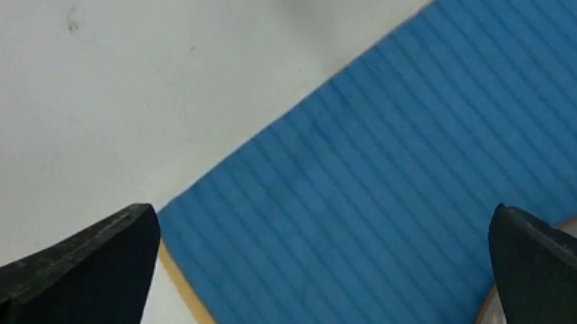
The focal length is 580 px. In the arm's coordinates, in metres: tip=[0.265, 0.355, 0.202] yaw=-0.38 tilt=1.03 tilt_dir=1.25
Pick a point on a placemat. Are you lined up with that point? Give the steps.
Placemat: at (398, 197)
Where the gripper would land, going straight down: (355, 226)
Offset right in the picture ≈ 0.025 m
Offset up in the picture ≈ 0.016 m
Picture right, in the arm's axes = (cos(yaw), sin(yaw)) = (cos(-0.38), sin(-0.38)) = (0.929, -0.371)
Picture up, in the arm's axes = (-sin(yaw), cos(yaw)) = (0.371, 0.929)
Move = offset right × picture right + offset up × picture up = 0.025 × (0.929, -0.371) + 0.016 × (0.371, 0.929) = (0.029, 0.006) m
Goal = tip + move = (0.265, 0.355) + (0.029, 0.006) = (0.294, 0.361) m
Length of the move = √(0.029² + 0.006²) = 0.030 m
Lined up (within 0.02 m)? 0.030 ≥ 0.02, so no
